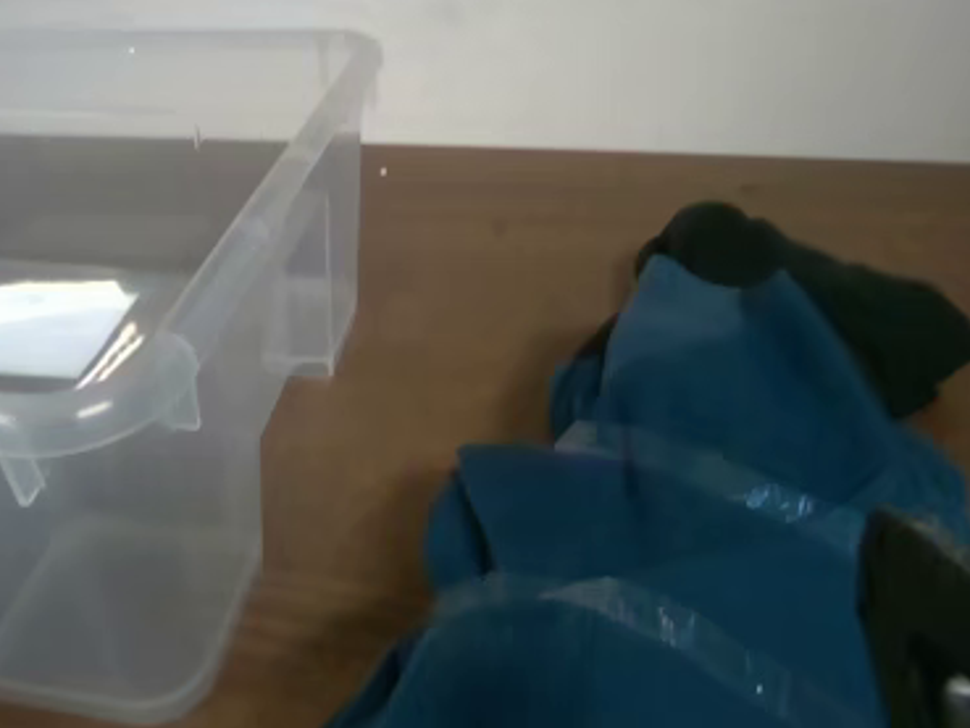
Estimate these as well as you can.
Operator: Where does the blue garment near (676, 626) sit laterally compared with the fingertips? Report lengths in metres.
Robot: right by 0.069 m
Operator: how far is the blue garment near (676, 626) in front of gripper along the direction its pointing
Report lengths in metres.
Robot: 0.072 m
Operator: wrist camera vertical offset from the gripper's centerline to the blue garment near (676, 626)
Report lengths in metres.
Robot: down by 0.089 m
